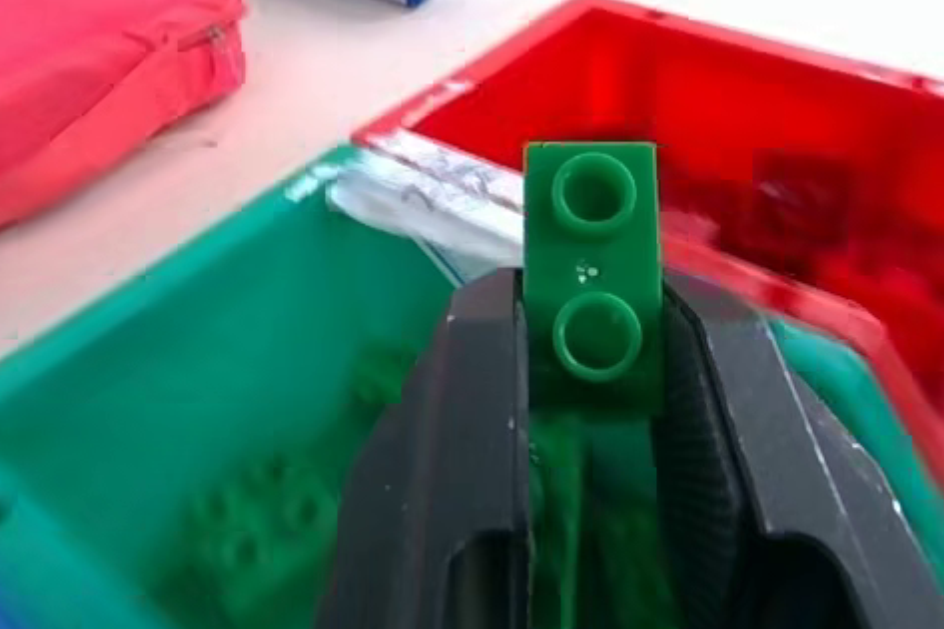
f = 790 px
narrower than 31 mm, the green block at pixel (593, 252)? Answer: yes
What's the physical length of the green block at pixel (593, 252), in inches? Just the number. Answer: 1.2
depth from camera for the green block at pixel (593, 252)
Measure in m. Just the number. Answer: 0.090
